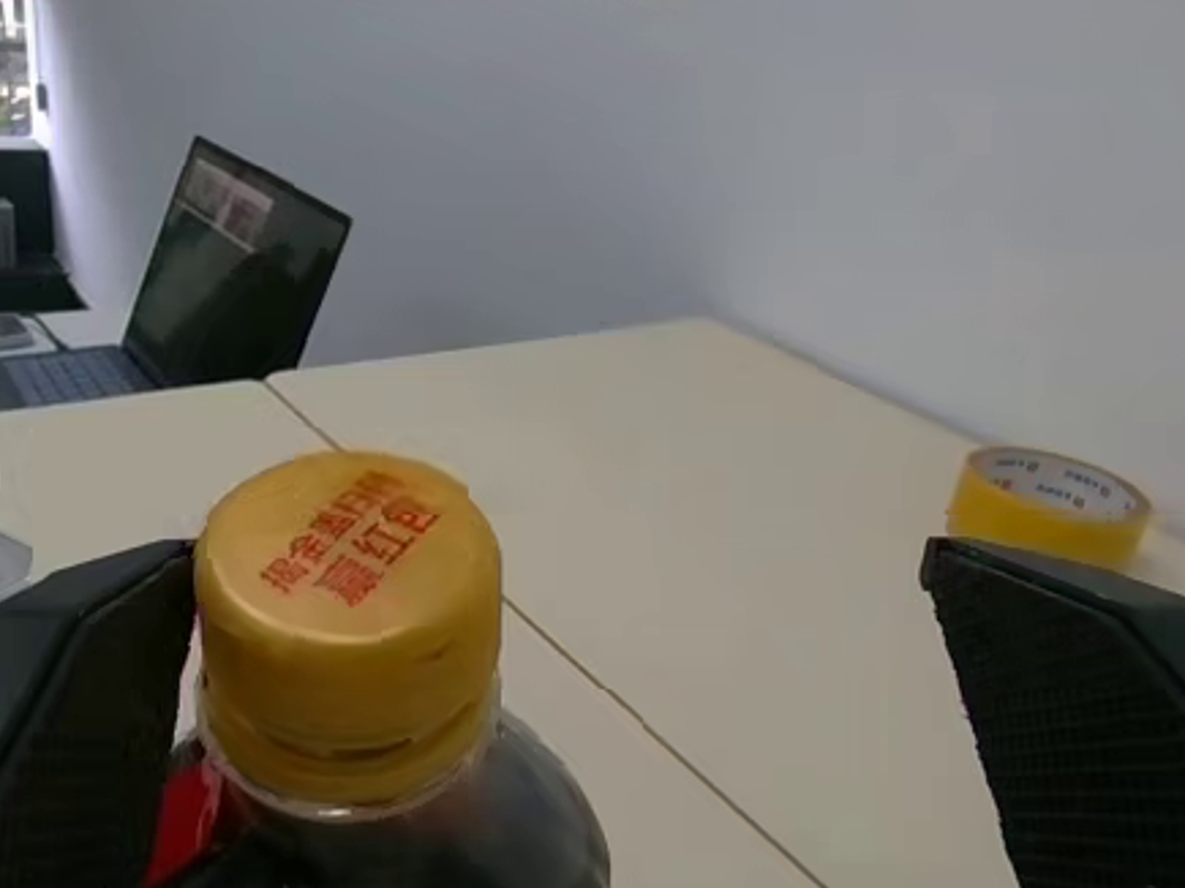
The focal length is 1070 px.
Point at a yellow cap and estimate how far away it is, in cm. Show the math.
Position in the image: (344, 565)
Edge pixels: (348, 453), (348, 804)
Span in pixels = 804 - 453 = 351 px
Physical span ≈ 3.1 cm
Depth = focal length * physical span / span in pixels = 1070 * 3.1 / 351 = 9.5 cm
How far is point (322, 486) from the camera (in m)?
0.096
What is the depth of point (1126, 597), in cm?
7.8
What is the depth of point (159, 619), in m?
0.081
